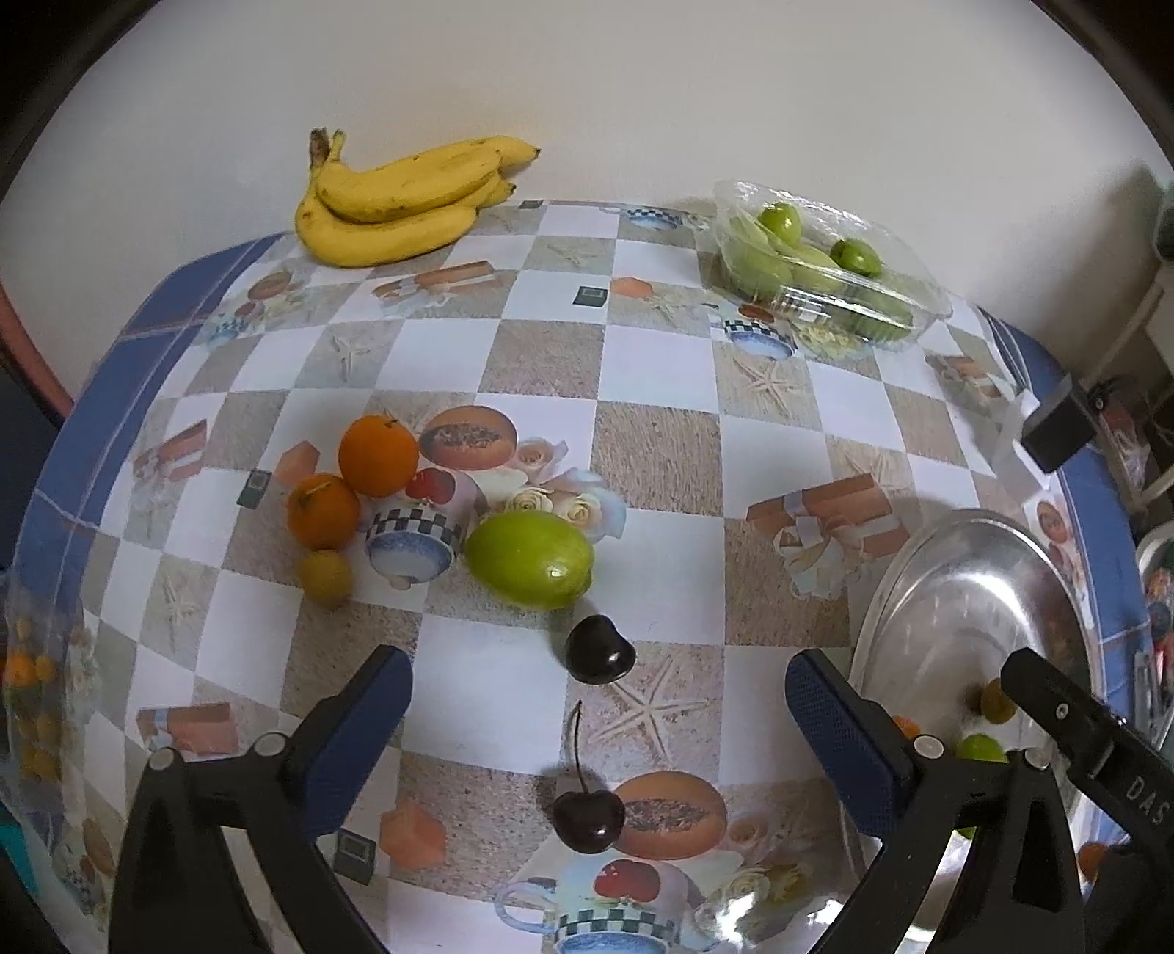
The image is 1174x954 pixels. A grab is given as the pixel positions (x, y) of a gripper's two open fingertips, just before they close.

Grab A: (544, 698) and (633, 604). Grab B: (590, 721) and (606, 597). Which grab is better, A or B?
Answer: A

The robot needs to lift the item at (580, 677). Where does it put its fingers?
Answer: [[550, 669], [643, 642]]

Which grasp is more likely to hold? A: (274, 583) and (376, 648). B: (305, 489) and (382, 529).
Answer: B

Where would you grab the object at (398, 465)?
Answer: [[288, 536], [437, 456]]

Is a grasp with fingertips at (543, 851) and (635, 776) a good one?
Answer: Yes

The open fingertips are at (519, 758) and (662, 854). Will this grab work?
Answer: Yes

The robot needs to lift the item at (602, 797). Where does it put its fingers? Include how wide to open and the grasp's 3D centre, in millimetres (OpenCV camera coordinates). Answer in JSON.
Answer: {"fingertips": [[527, 825], [652, 810]], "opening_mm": 50, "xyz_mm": [-2, 118, 148]}

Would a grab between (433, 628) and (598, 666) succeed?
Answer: No

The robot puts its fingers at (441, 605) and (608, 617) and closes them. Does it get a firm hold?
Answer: No

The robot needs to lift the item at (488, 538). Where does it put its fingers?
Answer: [[517, 647], [539, 498]]

